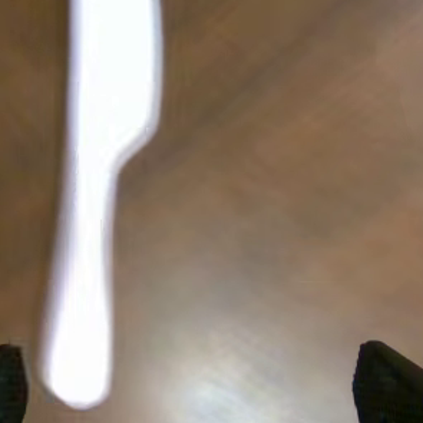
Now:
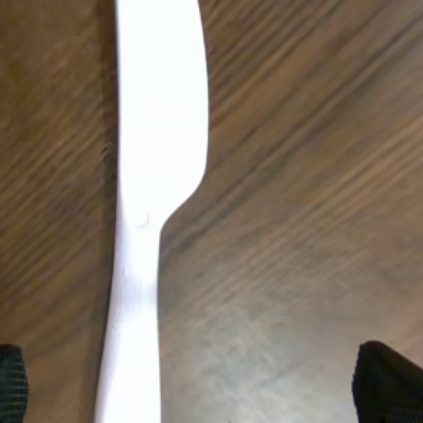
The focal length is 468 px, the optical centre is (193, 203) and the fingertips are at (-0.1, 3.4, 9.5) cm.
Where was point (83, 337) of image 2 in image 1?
[30, 271]
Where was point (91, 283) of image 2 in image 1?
[36, 214]
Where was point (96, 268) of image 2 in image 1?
[44, 205]
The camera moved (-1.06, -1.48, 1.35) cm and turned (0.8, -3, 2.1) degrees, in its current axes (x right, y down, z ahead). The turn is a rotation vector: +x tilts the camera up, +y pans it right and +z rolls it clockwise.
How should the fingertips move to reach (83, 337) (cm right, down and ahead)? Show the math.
Match in image 1: (30, 271)
Lens distortion: small
Without the rotation = (30, 271) rotated by (-0.8, 3, -2.1) degrees = (59, 282)
Shift in y = 282 − 337 = -55 px
Pixels from centre = 282 − 203 = 79 px
Depth = (focal length × move down − pixels from centre × move ahead) / shift = (468 × (-1.48) − 79 × 1.35) / (-55) = (-692.64 − 106.65) / (-55) = -799.29 / (-55) = 14.5 cm
Right of the camera = (x − centre x) × depth / focal length = (83 − 193) × 14.5 / 468 = -3.4 cm
Down from the camera = (y − centre y) × depth / focal length = (337 − 203) × 14.5 / 468 = 4.2 cm
From the fingertips = (right, down, depth) − fingertips = (-3.4, 4.2, 14.5) − (-0.1, 3.4, 9.5) = (-3.3, 0.8, 5.0) cm
Between the fingers? no
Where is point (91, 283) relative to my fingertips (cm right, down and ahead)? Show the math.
Match in image 1: (36, 214)
Lens distortion: small
Without the rotation = (36, 214) rotated by (-0.8, 3, -2.1) degrees = (63, 226)
Shift in y = 226 − 283 = -57 px
Pixels from centre = 226 − 203 = 23 px
Depth = (focal length × move down − pixels from centre × move ahead) / shift = (468 × (-1.48) − 23 × 1.35) / (-57) = (-692.64 − 31.05) / (-57) = -723.69 / (-57) = 12.7 cm
Right of the camera = (x − centre x) × depth / focal length = (91 − 193) × 12.7 / 468 = -2.8 cm
Down from the camera = (y − centre y) × depth / focal length = (283 − 203) × 12.7 / 468 = 2.2 cm
From the fingertips = (right, down, depth) − fingertips = (-2.8, 2.2, 12.7) − (-0.1, 3.4, 9.5) = (-2.7, -1.2, 3.2) cm
Between the fingers? no
